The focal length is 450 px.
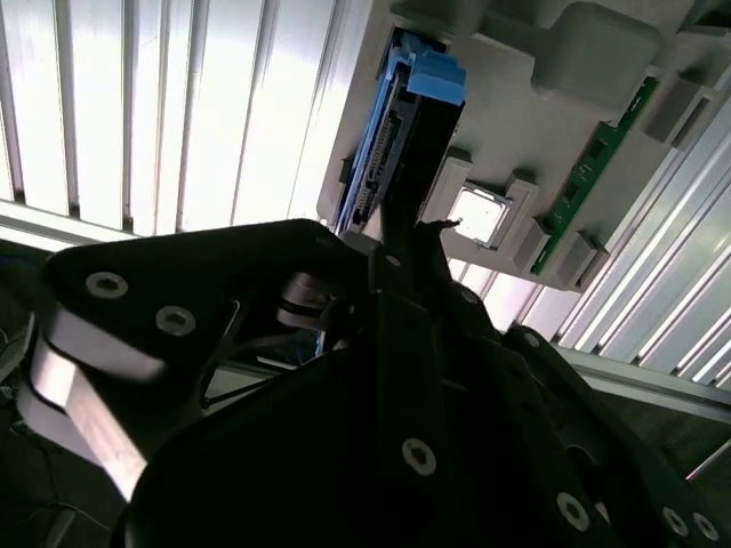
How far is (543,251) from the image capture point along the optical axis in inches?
12.02

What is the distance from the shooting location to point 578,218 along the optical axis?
0.31 meters

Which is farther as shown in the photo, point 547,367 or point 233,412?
point 547,367

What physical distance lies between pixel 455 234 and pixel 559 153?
0.09 meters

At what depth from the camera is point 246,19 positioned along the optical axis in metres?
0.26

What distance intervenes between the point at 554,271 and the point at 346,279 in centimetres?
26.8

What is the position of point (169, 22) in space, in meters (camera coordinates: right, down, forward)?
(-0.115, -0.147, 0.264)

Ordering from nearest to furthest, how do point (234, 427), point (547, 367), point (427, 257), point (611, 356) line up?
1. point (234, 427)
2. point (547, 367)
3. point (427, 257)
4. point (611, 356)

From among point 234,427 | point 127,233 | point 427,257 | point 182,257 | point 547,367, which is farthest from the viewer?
point 127,233

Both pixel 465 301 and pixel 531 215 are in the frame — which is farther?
pixel 531 215

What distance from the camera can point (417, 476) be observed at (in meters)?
0.06

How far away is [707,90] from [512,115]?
0.10 m

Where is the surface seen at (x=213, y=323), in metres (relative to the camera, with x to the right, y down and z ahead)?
(-0.025, 0.009, 0.076)

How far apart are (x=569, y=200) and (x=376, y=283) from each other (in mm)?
232

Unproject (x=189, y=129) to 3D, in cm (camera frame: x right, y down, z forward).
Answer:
(-11.6, -9.4, 29.9)

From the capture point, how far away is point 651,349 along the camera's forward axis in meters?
0.38

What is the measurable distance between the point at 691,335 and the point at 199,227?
40.8cm

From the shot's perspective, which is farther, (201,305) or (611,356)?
(611,356)

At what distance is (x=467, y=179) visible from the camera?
0.30m

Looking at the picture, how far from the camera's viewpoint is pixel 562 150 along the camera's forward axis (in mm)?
289

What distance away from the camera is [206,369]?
7.3 cm

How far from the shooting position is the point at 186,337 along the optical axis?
7.1cm
